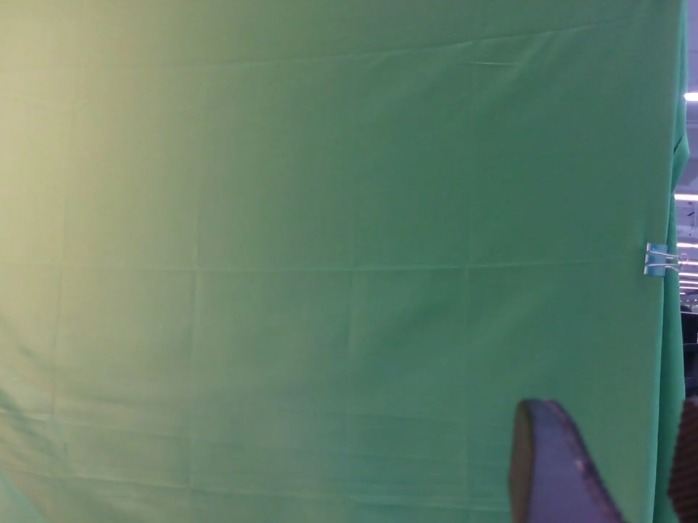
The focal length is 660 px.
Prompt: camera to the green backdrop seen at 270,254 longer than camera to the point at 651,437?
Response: yes

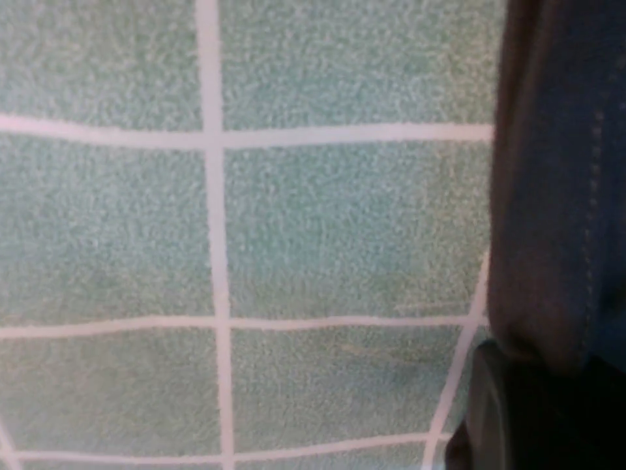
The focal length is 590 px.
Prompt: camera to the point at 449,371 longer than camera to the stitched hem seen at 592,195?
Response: yes

